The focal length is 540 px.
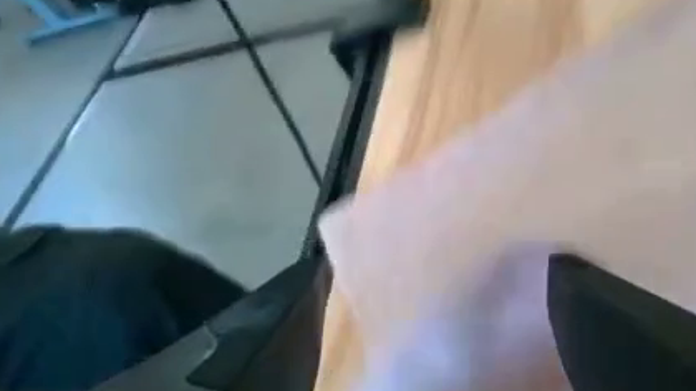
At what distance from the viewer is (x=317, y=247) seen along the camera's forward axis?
0.22 metres

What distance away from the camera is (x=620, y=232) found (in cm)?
16.3

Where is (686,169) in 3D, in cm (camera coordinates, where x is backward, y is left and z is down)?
(-16.4, -10.8, -0.8)

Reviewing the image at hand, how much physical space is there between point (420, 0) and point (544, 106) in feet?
0.39

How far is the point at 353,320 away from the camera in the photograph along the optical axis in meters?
0.19

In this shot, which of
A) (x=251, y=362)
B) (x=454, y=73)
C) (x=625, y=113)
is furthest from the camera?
(x=454, y=73)

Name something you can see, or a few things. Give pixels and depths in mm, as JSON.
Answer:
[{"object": "towel", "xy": [655, 111], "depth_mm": 181}]

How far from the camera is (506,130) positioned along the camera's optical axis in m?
0.20

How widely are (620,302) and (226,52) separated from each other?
1946mm

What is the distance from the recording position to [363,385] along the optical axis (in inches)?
6.96

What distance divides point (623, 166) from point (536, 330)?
2.55 inches

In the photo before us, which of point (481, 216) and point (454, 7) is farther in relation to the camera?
point (454, 7)

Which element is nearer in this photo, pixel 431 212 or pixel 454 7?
pixel 431 212

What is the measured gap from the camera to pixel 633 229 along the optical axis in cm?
16.1

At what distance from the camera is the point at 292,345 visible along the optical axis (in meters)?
0.08

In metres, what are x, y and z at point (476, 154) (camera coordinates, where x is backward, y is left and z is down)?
(-0.203, -0.049, -0.015)

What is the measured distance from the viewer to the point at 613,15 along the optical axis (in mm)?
221

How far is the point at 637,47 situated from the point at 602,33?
0.88 inches
